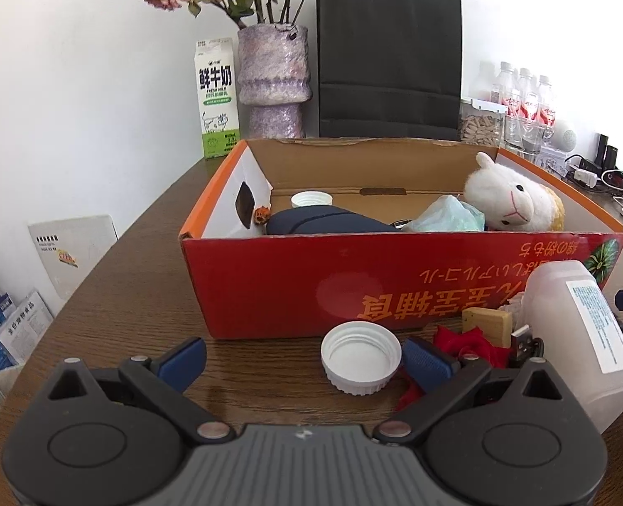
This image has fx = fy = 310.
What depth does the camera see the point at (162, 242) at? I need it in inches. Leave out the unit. 11.2
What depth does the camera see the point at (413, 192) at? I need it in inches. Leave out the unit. 14.7
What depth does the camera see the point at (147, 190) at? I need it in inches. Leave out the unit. 27.4
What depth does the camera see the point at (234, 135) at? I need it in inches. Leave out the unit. 21.5
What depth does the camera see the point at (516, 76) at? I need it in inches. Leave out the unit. 19.4
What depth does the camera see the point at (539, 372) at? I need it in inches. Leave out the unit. 2.9
